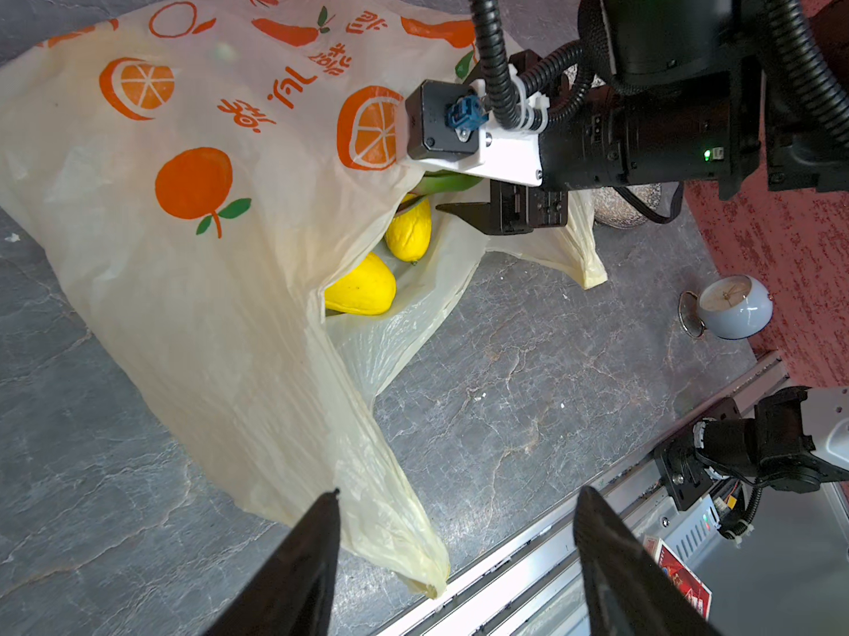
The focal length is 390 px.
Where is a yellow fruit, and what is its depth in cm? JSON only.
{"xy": [365, 291], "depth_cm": 30.8}
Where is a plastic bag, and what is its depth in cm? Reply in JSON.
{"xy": [185, 143], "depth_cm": 19.7}
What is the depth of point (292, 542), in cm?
7.7
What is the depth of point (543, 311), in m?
0.45
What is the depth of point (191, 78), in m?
0.20
